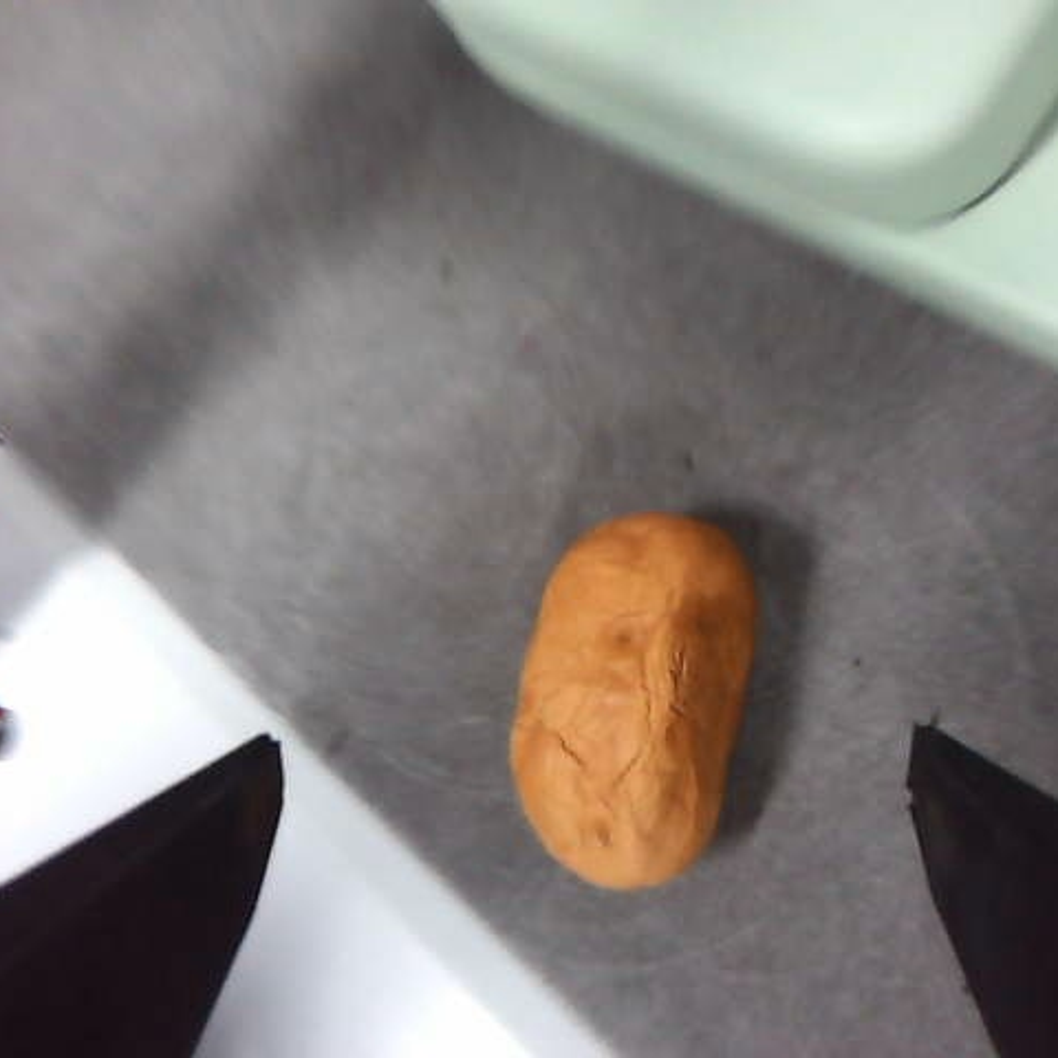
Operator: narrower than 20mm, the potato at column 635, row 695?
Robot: Nope
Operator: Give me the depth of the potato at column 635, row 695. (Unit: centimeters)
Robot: Roughly 23.2cm from the viewpoint.
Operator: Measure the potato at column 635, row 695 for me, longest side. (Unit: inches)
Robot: It's 3.6in long.
